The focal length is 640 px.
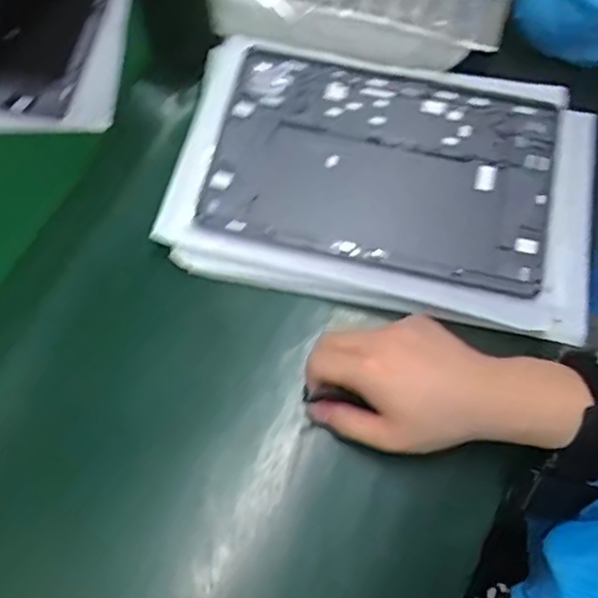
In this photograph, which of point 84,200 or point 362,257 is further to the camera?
point 84,200

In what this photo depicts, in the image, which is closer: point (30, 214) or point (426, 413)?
point (426, 413)

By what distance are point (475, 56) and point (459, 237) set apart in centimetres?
15.7

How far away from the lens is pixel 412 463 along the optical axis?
42.2 centimetres

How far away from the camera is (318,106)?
1.732ft

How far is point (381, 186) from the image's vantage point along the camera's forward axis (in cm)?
49.0

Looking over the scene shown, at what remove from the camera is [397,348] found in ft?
1.296

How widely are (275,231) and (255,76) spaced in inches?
5.61

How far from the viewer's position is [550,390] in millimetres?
395

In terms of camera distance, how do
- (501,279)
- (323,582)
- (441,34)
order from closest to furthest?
(323,582), (501,279), (441,34)

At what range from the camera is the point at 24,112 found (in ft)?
1.834

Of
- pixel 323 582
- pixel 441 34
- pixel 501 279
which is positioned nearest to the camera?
pixel 323 582

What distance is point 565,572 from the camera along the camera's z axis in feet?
0.959

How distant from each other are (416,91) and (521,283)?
0.177 metres

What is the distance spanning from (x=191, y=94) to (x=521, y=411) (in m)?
0.362

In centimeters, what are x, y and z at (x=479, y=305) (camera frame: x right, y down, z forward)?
(12.6, 0.5, 45.9)

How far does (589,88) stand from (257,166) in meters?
0.320

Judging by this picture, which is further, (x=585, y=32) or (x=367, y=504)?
(x=585, y=32)

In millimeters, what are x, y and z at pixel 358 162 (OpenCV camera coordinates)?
(46, -106, 508)

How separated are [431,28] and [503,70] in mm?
69

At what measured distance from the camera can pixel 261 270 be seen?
47.4 cm

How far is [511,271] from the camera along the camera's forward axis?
0.470 metres

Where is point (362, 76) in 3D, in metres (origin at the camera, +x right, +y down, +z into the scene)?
(0.050, -0.179, 0.529)
